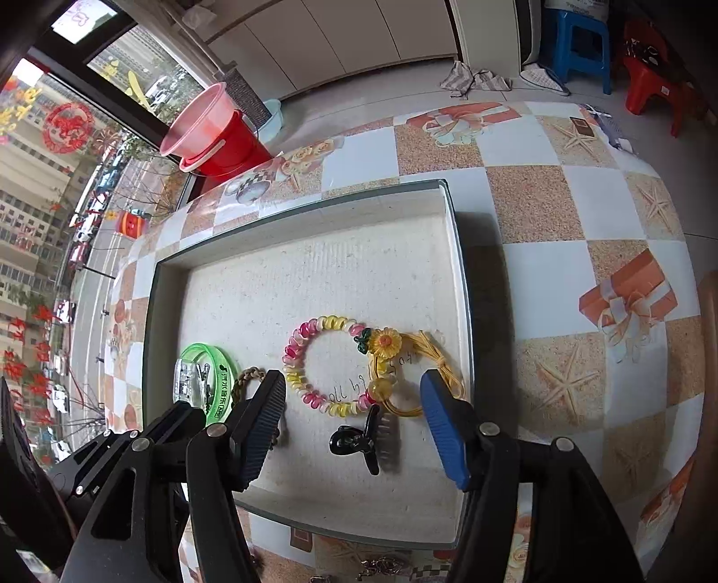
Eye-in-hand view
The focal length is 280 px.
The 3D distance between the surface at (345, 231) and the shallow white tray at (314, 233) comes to 2.6 cm.
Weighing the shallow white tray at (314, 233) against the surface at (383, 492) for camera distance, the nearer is the surface at (383, 492).
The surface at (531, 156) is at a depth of 15.6 cm.
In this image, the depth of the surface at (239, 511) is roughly 18.1 cm.
